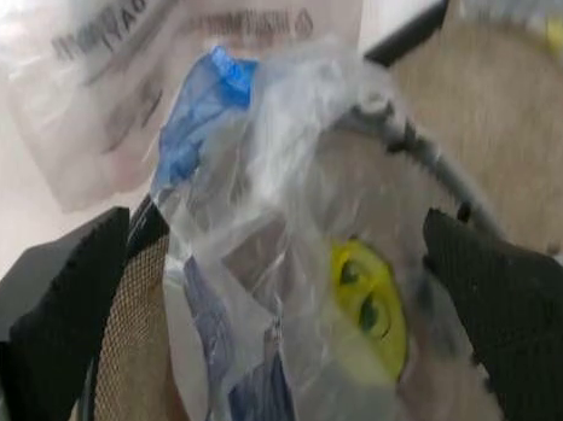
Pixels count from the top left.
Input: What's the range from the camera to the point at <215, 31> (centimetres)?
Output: about 39.2 cm
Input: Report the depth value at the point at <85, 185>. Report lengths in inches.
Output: about 13.3 in
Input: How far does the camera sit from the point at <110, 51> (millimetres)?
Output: about 301 mm
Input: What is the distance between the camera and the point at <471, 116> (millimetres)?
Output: about 653 mm
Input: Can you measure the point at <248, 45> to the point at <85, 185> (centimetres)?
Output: about 19.1 cm
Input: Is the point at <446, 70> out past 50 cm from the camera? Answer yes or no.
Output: yes
